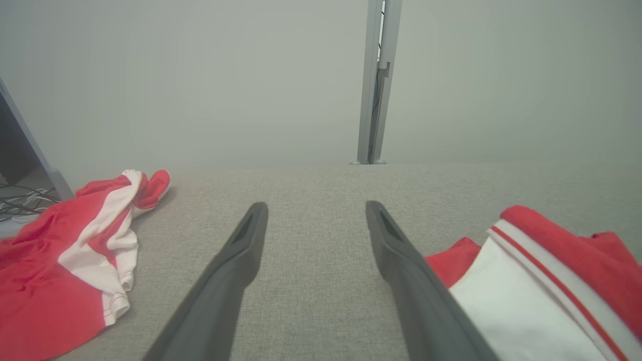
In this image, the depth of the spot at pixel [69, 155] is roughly 71.8 centimeters.
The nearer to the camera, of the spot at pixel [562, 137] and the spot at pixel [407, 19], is the spot at pixel [407, 19].
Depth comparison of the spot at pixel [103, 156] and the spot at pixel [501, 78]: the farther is the spot at pixel [103, 156].
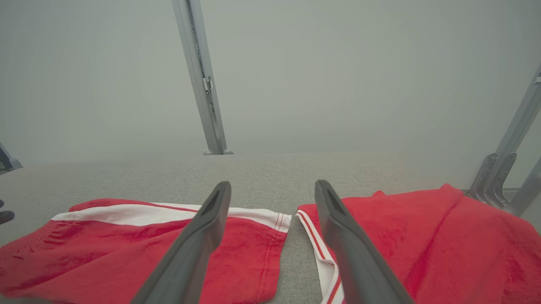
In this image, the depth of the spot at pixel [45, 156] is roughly 88.0 centimeters.
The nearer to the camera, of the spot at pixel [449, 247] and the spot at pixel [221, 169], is the spot at pixel [449, 247].
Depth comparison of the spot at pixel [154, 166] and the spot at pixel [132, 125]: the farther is the spot at pixel [132, 125].
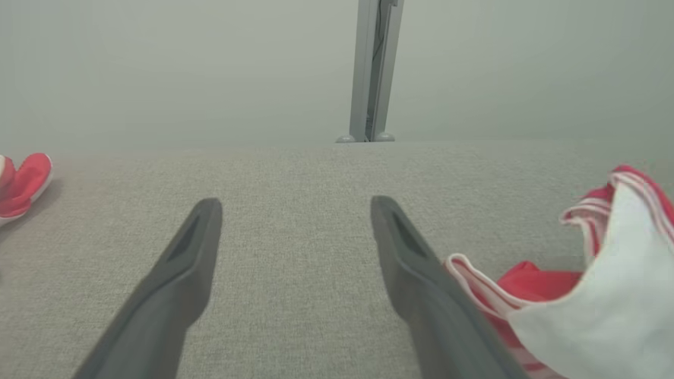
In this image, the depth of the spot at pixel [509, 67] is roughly 68.8 centimeters.
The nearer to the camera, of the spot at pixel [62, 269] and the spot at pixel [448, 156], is the spot at pixel [62, 269].
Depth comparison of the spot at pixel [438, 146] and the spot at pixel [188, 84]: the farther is the spot at pixel [188, 84].
